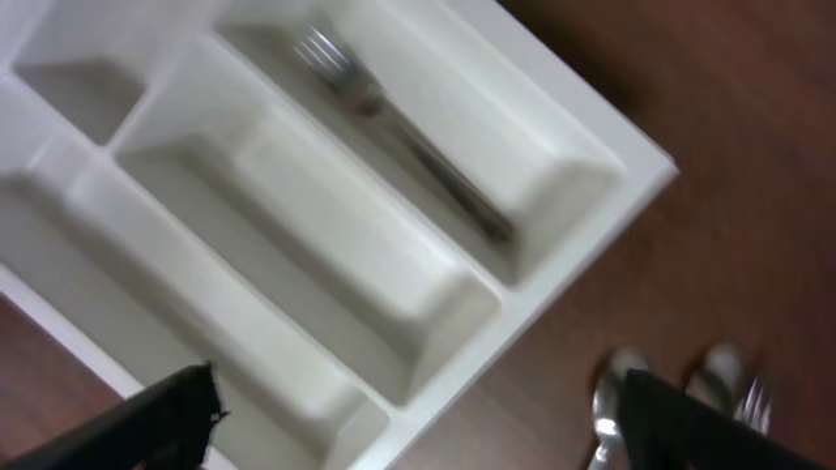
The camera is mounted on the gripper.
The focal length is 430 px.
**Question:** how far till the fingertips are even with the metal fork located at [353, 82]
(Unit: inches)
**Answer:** around 9.3 in

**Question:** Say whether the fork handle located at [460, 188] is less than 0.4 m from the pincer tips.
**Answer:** yes

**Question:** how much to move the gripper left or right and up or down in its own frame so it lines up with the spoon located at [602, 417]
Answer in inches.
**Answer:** right 5.3 in, then down 6.9 in

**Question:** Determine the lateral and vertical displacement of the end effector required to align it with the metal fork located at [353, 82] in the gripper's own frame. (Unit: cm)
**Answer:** left 4.4 cm, then up 4.4 cm

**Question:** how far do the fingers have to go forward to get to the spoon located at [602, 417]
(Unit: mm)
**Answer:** around 151 mm

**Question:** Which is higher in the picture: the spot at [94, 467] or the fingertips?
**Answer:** the fingertips

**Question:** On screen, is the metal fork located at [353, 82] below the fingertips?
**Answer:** no

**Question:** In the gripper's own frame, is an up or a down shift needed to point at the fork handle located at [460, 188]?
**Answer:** down

